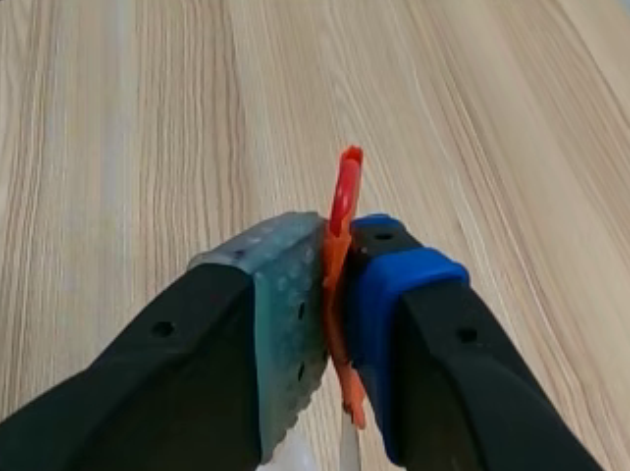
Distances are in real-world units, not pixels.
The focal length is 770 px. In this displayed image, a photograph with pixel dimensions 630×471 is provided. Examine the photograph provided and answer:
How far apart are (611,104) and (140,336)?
61.9 centimetres

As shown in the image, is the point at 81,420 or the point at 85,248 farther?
the point at 85,248

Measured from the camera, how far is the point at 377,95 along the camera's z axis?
62.8 cm

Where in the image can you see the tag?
(344, 240)

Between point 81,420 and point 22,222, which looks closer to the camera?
point 81,420

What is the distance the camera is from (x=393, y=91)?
0.633m

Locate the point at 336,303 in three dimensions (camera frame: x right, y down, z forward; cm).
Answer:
(0.4, 1.1, 12.5)

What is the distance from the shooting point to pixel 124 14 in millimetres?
684

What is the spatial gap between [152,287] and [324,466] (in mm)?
162

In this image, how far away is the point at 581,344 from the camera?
0.478 meters

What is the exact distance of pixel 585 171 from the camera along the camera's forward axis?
57.9 cm

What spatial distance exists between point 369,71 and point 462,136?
10.3 centimetres

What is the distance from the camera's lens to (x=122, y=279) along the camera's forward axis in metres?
0.505

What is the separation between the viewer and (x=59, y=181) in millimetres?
557

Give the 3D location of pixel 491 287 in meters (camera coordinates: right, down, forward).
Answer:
(0.118, 0.035, 0.505)

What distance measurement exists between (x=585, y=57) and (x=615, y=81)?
37 millimetres

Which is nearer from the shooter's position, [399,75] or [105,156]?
[105,156]

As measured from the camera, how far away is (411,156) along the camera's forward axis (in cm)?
58.4
